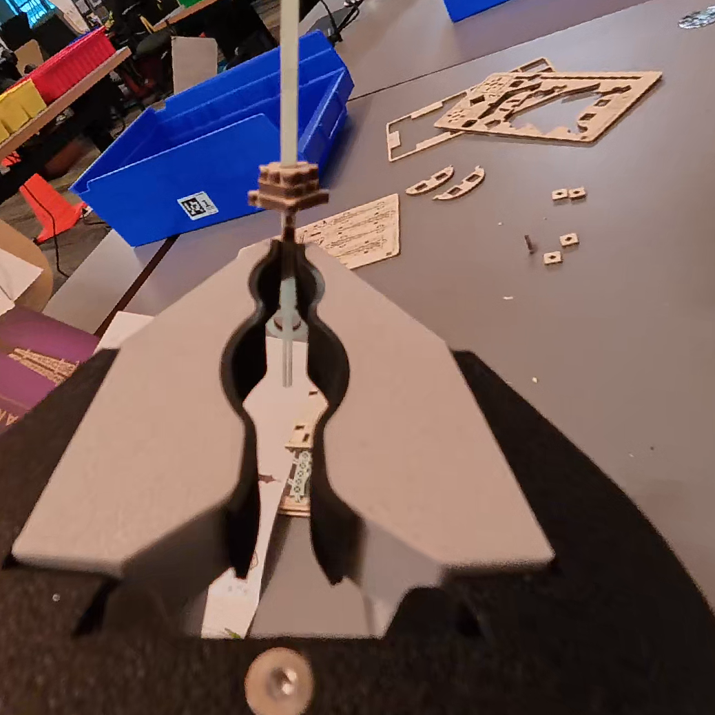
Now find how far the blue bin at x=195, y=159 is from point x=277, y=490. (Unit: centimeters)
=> about 37.4 centimeters
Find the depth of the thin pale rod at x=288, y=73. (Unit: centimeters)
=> about 11.7 centimeters
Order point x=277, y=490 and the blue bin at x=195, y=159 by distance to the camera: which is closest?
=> point x=277, y=490
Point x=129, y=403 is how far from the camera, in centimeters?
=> about 8.3 centimeters
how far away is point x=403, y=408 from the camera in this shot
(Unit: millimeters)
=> about 88 millimeters
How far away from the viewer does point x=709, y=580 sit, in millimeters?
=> about 225 millimeters
